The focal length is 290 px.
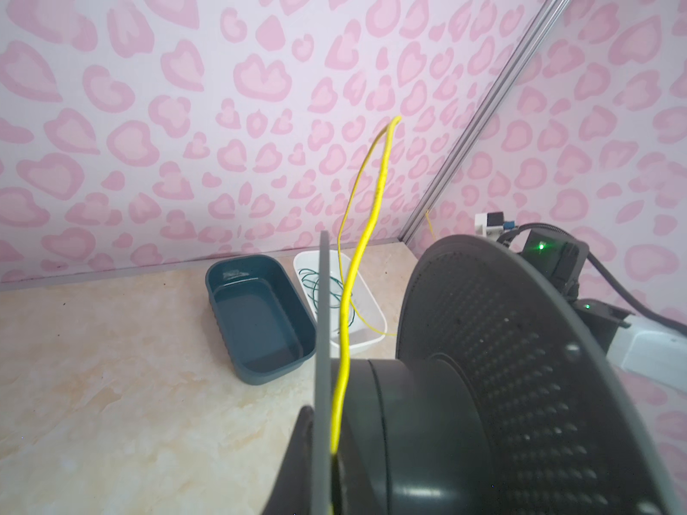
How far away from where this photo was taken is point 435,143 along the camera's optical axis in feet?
2.668

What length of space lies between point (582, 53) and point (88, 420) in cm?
109.9

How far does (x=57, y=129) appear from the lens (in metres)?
0.370

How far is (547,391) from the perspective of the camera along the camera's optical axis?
0.280 ft

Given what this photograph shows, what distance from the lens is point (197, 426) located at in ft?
1.395

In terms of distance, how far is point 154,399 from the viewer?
16.68 inches

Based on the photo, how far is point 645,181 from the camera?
0.615 metres

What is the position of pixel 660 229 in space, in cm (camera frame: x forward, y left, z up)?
(61.0, -60.5, 5.1)

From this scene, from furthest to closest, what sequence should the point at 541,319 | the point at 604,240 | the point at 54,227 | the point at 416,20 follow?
the point at 604,240 > the point at 416,20 > the point at 54,227 > the point at 541,319

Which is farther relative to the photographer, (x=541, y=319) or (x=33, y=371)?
(x=33, y=371)

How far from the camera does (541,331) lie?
8.8cm

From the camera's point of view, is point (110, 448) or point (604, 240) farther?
point (604, 240)

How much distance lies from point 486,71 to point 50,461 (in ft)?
3.442

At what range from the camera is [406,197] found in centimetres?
91.5

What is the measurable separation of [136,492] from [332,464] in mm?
456

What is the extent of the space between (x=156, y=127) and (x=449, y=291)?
0.500 m

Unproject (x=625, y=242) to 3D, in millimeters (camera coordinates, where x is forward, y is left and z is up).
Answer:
(648, -578, 29)
